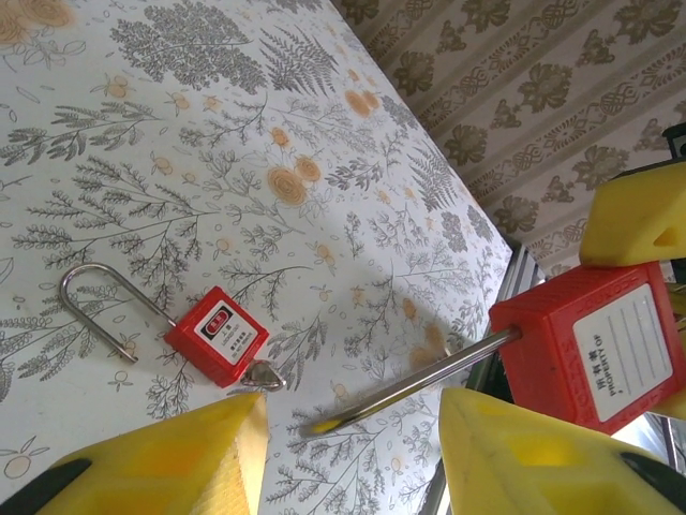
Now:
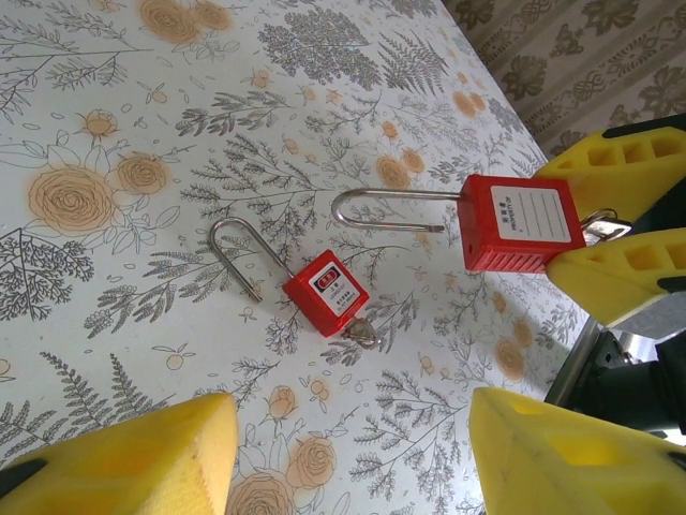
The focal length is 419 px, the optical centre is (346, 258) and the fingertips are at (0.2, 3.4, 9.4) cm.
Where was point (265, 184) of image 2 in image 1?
[132, 214]
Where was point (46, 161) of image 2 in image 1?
out of view
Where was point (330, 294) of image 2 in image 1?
[222, 339]
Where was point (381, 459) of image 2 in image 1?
[299, 513]
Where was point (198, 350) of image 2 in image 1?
[53, 442]
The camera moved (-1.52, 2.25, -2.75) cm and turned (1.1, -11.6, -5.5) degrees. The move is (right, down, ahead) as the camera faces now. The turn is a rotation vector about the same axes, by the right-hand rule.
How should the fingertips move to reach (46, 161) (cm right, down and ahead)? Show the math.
In image 1: out of view, so can't triangulate
Depth by eye ≈ 22.5 cm
Right of the camera ≈ -16.3 cm
Down from the camera ≈ -5.3 cm
From the fingertips = (right, down, depth) - fingertips = (-16.3, -5.3, 22.5) - (0.2, 3.4, 9.4) = (-16.5, -8.7, 13.1) cm
Between the fingers? no
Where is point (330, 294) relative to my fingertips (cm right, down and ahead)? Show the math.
In image 1: (222, 339)
Lens distortion: small
Corrected for the turn = (222, 339) rotated by (-1.1, 11.6, 5.5) degrees = (303, 336)
Disparity in y = 336 - 294 = 42 px
Pixels from centre = 336 - 258 = 78 px
Depth = (focal length · move down - pixels from centre · move ahead) / disparity = (419 · 2.25 - 78 · (-2.75)) / 42 = (942.75 - (-214.5)) / 42 = 1157.25 / 42 = 27.6 cm
Right of the camera = (x - centre x) · depth / focal length = (330 - 346) · 27.6 / 419 = -1.1 cm
Down from the camera = (y - centre y) · depth / focal length = (294 - 258) · 27.6 / 419 = 2.4 cm
From the fingertips = (right, down, depth) - fingertips = (-1.1, 2.4, 27.6) - (0.2, 3.4, 9.4) = (-1.3, -1.0, 18.2) cm
Between the fingers? no
